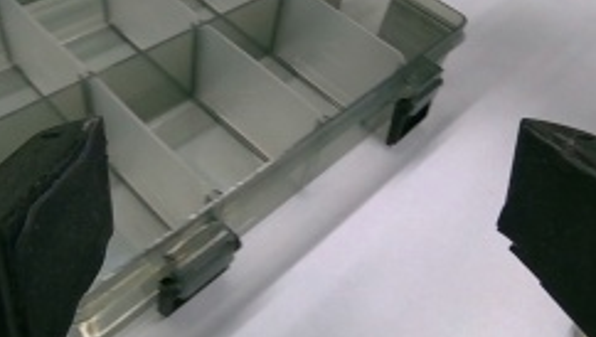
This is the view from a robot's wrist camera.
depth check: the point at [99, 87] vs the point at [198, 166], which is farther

Of the point at [99, 87] and the point at [198, 166], the more remote from the camera is the point at [198, 166].

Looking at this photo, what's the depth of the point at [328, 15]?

Seen from the camera, the point at [328, 15] lies at a depth of 218 mm.

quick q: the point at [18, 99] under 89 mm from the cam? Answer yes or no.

no

